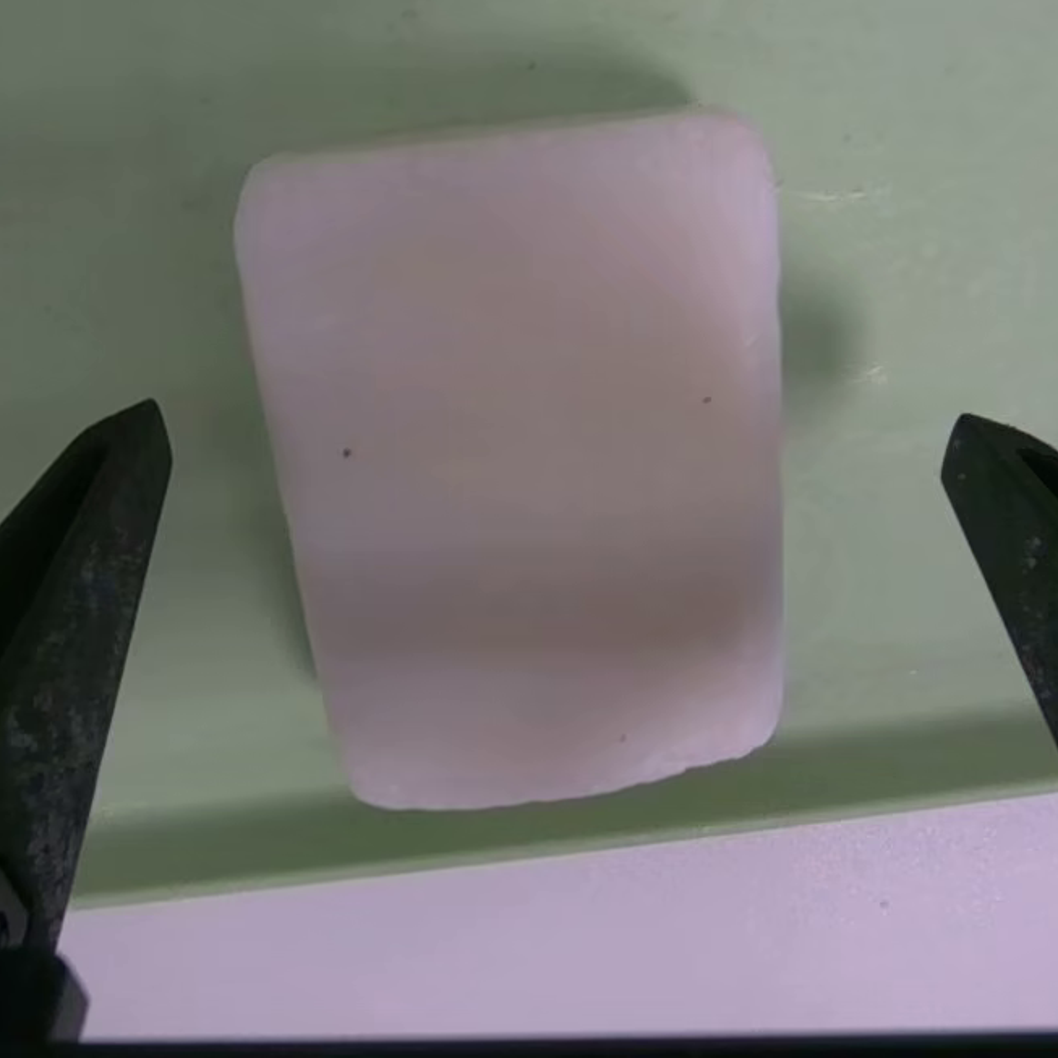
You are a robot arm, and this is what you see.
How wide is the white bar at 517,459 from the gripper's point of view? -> 5.8cm
